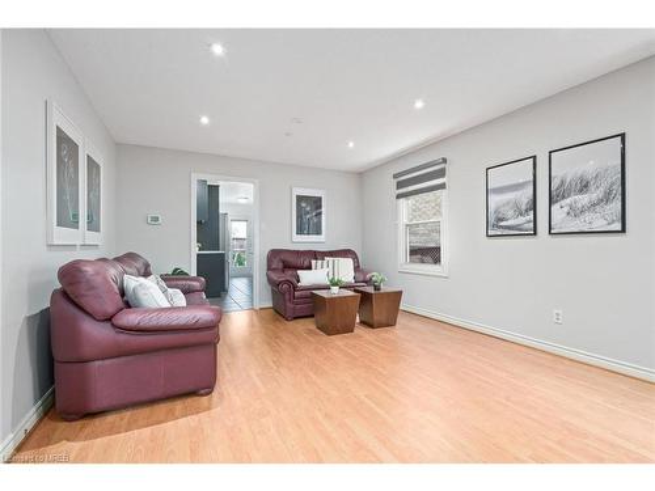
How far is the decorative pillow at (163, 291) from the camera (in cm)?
274.4
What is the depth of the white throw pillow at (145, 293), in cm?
207.2
